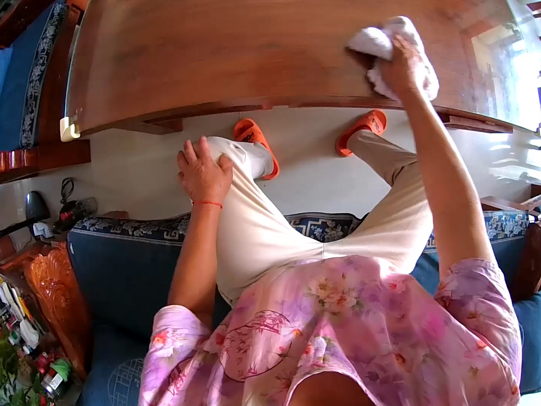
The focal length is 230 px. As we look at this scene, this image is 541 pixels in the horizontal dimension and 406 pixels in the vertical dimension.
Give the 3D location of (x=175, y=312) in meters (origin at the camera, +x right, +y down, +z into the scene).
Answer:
(-0.125, 0.142, 0.261)

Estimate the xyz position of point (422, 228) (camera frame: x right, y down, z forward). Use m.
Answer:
(0.344, 0.061, 0.446)

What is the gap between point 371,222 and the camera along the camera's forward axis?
48.8 centimetres

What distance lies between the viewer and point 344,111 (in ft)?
2.79

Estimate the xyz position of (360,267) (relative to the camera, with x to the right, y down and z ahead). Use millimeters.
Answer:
(126, 92, 303)

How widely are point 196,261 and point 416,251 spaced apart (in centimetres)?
47.4

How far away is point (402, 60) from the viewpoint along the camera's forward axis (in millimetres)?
295

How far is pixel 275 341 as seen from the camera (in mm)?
211

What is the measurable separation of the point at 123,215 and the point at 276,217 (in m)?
0.88

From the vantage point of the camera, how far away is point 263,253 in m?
0.45

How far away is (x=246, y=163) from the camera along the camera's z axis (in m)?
0.53

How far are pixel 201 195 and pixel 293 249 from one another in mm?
208

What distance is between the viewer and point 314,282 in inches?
12.01

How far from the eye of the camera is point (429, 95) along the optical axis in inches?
13.23

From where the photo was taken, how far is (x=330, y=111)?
858 mm
